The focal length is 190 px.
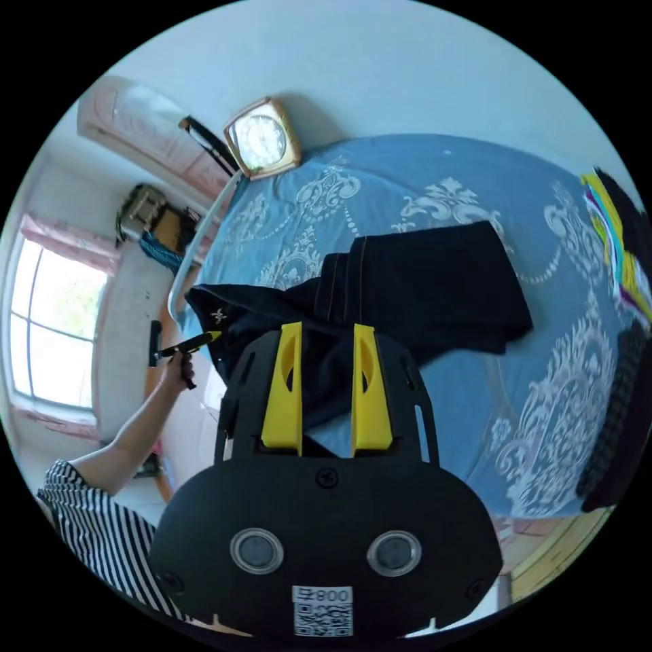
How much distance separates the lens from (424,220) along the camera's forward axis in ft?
1.26

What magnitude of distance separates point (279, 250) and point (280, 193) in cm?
32.5

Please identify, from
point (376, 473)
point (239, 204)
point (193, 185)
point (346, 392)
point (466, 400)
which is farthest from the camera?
point (193, 185)

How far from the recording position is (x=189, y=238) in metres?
1.71

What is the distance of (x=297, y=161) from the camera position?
25.12 inches

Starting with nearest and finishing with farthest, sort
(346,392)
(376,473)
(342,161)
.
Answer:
(376,473), (346,392), (342,161)

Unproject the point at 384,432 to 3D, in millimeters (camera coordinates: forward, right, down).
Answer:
(63, 20, 36)

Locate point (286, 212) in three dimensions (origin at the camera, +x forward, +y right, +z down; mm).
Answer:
(614, -158, -439)

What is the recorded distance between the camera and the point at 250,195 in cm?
78.0

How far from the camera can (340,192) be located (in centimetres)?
51.8

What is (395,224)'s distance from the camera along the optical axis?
41.7 centimetres

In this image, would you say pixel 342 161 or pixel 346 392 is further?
pixel 342 161

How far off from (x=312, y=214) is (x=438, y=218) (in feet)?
1.24

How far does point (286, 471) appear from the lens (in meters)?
0.05

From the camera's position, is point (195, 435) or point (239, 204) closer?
point (239, 204)

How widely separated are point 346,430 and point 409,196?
590 millimetres

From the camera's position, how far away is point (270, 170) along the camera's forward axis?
71.6 cm

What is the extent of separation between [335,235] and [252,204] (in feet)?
1.86

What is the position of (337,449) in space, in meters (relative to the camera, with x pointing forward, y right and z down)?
(0.369, 0.018, 0.248)

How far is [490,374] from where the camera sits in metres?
0.27

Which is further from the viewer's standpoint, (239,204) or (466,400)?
(239,204)

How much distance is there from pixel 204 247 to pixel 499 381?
8.533 ft

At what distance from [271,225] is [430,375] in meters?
0.70
